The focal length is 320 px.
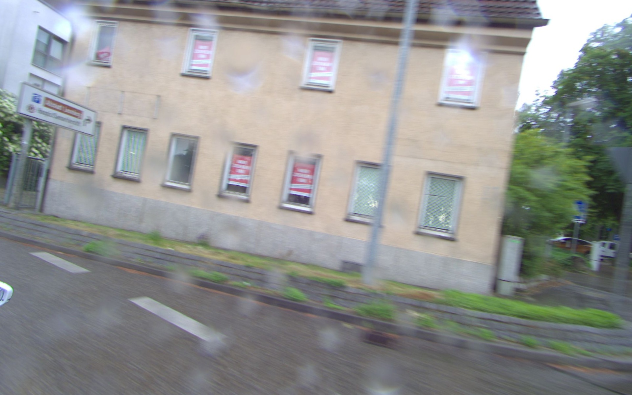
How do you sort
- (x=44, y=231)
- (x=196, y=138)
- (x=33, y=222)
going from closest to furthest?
(x=44, y=231), (x=33, y=222), (x=196, y=138)

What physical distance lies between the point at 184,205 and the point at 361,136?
532 cm

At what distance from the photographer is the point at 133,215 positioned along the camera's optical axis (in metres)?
9.55

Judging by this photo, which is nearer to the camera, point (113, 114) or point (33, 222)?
point (33, 222)

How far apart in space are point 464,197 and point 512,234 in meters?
3.20

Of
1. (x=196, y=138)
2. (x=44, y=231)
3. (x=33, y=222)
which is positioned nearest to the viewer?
(x=44, y=231)

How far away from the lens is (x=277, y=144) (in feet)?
29.0

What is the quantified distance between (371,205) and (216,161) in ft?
14.6

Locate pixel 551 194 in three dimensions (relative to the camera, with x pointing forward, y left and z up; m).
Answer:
(8.56, -6.17, 0.30)

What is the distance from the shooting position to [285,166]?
28.8 feet

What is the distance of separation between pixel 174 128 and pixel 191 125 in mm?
556

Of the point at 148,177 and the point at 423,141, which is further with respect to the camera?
the point at 148,177

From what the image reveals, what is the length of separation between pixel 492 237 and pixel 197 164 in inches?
314

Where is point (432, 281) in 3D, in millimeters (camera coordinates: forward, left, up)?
(7940, -2821, -1764)

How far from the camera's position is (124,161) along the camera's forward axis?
986 centimetres

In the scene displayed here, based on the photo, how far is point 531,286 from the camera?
31.5ft

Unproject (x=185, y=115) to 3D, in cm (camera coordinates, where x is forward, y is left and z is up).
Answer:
(939, 380, 254)

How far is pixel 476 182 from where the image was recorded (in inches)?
311

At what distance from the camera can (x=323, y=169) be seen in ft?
28.2

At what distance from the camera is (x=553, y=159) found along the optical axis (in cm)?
964

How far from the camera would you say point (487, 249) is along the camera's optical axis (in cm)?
777

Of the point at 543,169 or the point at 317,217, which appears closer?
the point at 317,217

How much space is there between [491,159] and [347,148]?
3503 millimetres
